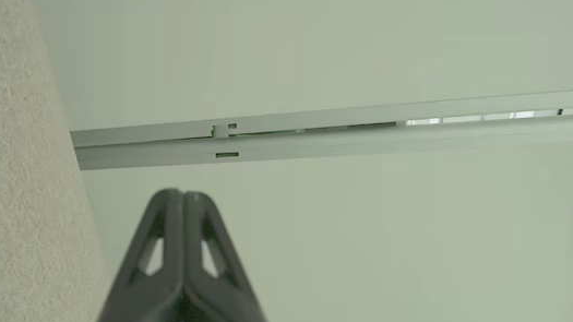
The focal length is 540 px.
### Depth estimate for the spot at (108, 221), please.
32.1 inches.

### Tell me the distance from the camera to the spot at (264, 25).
26.8 inches.

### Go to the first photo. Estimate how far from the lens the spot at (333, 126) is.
29.7 inches.

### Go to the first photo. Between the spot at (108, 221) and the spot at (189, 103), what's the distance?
9.7 inches.

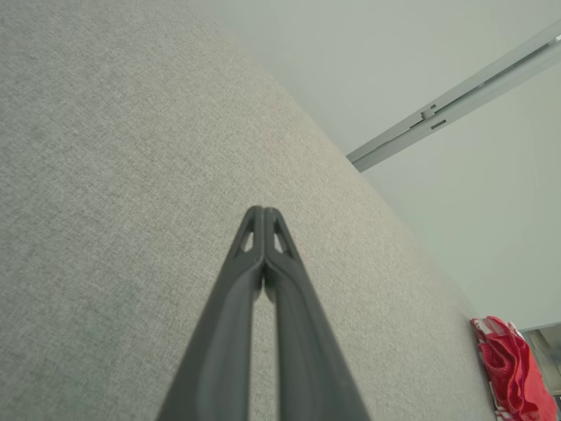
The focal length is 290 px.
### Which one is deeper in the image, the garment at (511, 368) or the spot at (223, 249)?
The garment at (511, 368).

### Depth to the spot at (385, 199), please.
33.7 inches.

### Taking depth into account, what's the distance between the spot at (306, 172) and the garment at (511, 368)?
16.7 inches.

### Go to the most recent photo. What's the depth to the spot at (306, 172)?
12.0 inches.

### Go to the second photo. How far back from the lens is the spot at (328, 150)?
15.6 inches.

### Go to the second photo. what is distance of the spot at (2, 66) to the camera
5.0 inches.

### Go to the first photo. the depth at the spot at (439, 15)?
26.7 inches.

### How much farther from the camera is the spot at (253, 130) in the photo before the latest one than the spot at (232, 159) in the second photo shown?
21.0 inches.

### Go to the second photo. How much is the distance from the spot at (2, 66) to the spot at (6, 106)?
1.0 inches.

